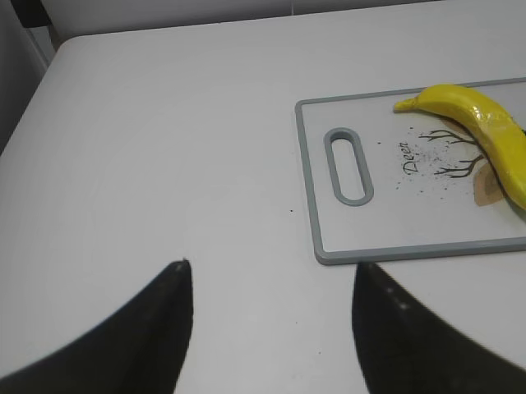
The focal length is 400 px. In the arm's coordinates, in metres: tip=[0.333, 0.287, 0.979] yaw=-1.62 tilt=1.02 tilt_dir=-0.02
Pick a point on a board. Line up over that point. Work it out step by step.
Board: pixel (329, 230)
Where the gripper would land: below the picture
Offset right in the picture ≈ 0.049 m
Offset up in the picture ≈ 0.156 m
Picture right, in the arm's axes = (cos(yaw), sin(yaw)) = (cos(-1.62), sin(-1.62)) = (-0.049, -0.999)
Picture up, in the arm's axes = (-sin(yaw), cos(yaw)) = (0.999, -0.049)
Move = offset right × picture right + offset up × picture up = 0.049 × (-0.049, -0.999) + 0.156 × (0.999, -0.049) = (0.153, -0.057) m
Goal = tip + move = (0.333, 0.287) + (0.153, -0.057) = (0.486, 0.230) m
Distance to move = √(0.153² + (-0.057)²) = 0.163 m
Lined up already (within 0.02 m)? 0.163 ≥ 0.02, so no
